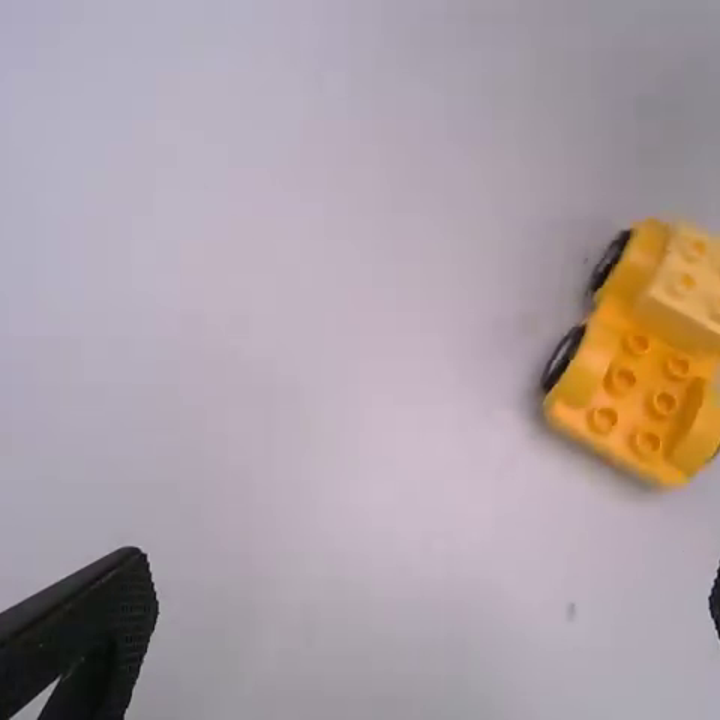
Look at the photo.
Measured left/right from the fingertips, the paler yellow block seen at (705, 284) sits 9.1 cm to the right.
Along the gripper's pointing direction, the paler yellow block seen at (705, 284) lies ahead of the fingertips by 11.8 cm.
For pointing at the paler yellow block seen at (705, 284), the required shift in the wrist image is up.
